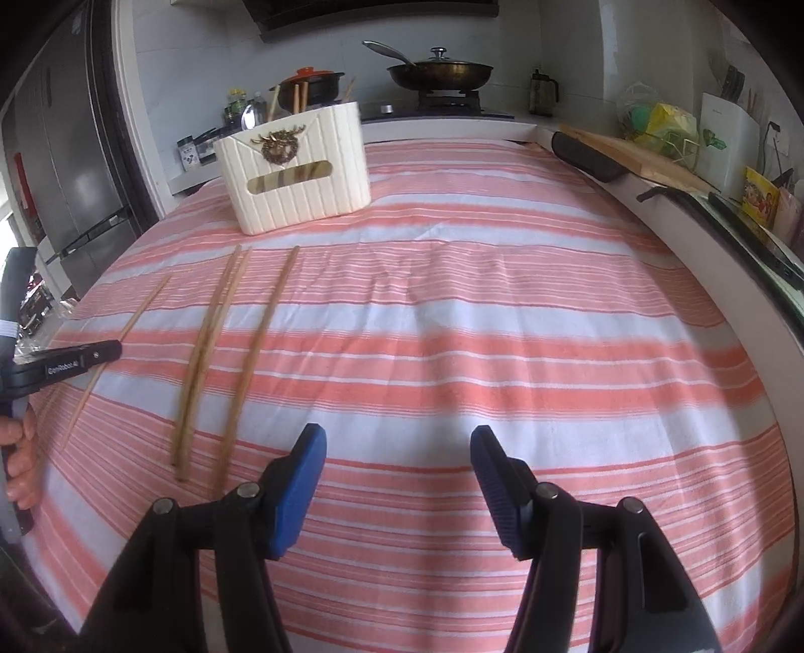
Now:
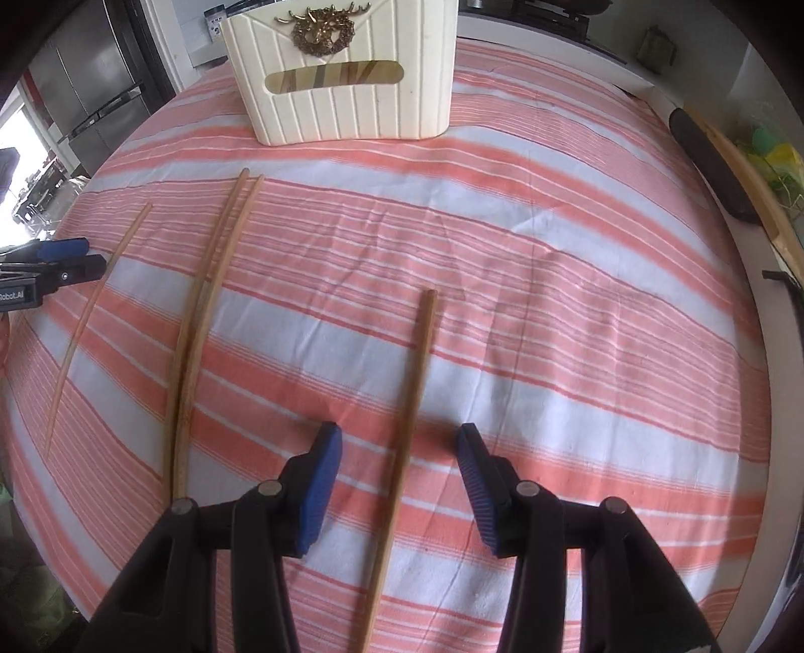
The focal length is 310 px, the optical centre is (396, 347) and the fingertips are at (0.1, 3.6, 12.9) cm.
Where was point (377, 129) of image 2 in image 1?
[323, 211]
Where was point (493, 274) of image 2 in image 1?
[405, 261]
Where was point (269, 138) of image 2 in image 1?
[251, 228]
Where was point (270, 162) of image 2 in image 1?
[254, 242]
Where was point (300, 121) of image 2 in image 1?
[272, 212]
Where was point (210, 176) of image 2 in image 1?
[213, 256]
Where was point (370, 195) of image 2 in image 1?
[322, 245]
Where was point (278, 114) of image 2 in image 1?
[256, 209]
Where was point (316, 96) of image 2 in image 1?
[280, 193]
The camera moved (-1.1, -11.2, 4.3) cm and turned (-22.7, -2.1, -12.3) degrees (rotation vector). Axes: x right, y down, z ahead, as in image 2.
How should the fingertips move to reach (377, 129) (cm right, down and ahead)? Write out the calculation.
Same point in image 1: (323, 211)
Lens distortion: too large to triangulate
Estimated depth ≈ 18.4 cm
Right of the camera ≈ -1.4 cm
Down from the camera ≈ -15.8 cm
Offset = (right, down, depth) − fingertips = (-1.4, -15.8, 18.4) − (0.1, 3.6, 12.9) = (-1.5, -19.4, 5.5) cm
Is that point where the fingertips would close? no
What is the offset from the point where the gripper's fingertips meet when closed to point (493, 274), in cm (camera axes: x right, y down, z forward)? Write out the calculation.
Same point in image 1: (405, 261)
Lens distortion: small
Corrected for the turn = (405, 261) rotated by (22.7, 2.1, 12.3) degrees = (457, 110)
Parallax in y = 110 − 274 = -164 px
Pixels from centre = 110 − 347 = -237 px
Depth = (focal length × move down − pixels from centre × move ahead) / parallax = (310 × (-11.2) − (-237) × 4.3) / (-164) = (-3472 − (-1019.1)) / (-164) = -2452.9 / (-164) = 15.0 cm
Right of the camera ≈ 4.9 cm
Down from the camera ≈ -3.7 cm
Offset = (right, down, depth) − fingertips = (4.9, -3.7, 15.0) − (0.1, 3.6, 12.9) = (4.8, -7.3, 2.1) cm
Is that point where the fingertips would close? no
